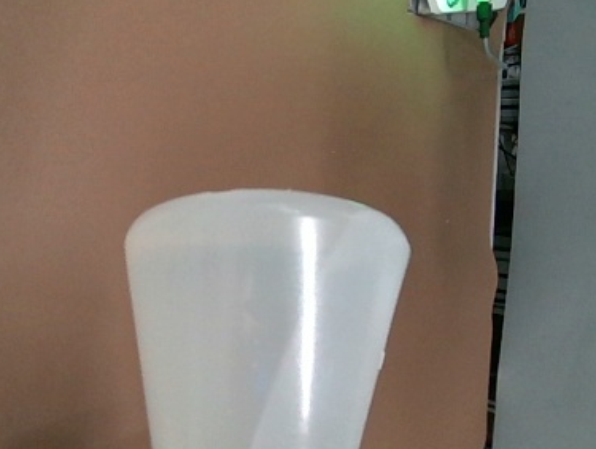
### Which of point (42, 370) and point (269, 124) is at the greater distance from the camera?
point (269, 124)

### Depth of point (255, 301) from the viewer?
113 millimeters

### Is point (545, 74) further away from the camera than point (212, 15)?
yes

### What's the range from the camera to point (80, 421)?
363 millimeters

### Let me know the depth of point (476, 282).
742 millimeters

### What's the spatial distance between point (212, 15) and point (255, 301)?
341 millimeters

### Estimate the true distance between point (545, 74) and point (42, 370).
1205 millimeters

